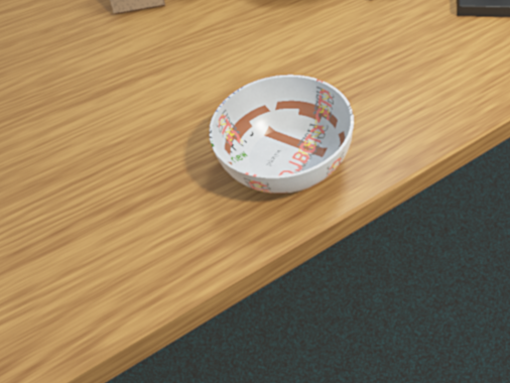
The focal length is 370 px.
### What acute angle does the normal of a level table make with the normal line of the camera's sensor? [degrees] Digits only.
37

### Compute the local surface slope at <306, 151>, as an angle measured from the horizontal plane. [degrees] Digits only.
0

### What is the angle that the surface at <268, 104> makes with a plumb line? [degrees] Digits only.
27

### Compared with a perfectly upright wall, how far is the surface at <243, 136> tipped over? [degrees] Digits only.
46

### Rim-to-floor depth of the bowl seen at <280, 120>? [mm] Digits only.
35

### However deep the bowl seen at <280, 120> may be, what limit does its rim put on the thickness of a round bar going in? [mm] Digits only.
92

